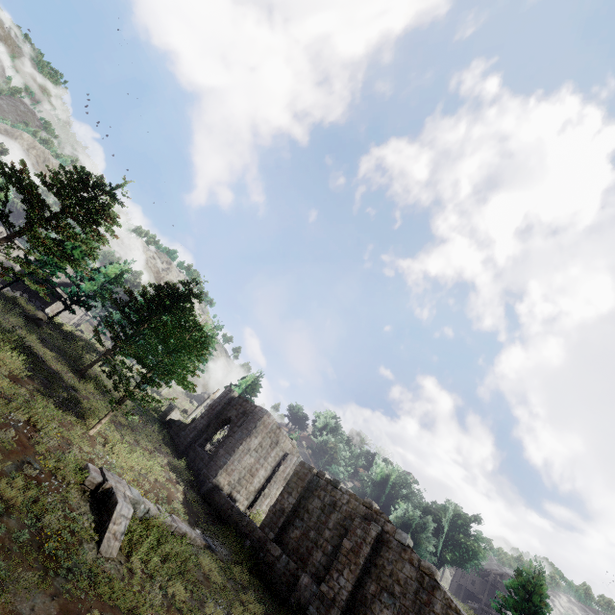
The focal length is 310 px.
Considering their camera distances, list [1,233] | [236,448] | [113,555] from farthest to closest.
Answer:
[1,233]
[236,448]
[113,555]

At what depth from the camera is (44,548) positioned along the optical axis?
774cm

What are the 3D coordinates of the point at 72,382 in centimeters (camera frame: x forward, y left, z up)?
(1941, 1483, -476)

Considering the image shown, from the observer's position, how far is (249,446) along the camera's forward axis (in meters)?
22.7

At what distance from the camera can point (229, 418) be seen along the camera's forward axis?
2512 cm

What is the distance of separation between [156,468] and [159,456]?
305cm

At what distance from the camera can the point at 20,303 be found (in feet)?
100

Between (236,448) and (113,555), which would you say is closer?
(113,555)

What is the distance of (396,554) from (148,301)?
73.7 ft

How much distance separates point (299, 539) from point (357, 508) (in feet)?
11.8

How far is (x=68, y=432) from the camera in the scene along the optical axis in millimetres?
13109

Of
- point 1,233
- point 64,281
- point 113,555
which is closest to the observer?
point 113,555

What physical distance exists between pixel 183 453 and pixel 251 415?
241 inches

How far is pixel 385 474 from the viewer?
52.7 m

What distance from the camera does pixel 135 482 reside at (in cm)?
1413

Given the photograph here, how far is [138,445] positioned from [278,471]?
11.4 metres

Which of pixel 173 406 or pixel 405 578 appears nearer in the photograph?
pixel 405 578

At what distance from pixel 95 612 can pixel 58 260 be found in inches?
624

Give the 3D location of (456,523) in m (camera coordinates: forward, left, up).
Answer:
(48.16, -23.40, -33.78)

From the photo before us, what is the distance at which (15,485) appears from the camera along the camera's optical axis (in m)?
8.45

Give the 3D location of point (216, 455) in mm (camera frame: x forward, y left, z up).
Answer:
(22266, 6575, -10750)

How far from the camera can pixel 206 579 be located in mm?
11969

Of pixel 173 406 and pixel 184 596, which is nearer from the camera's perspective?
pixel 184 596
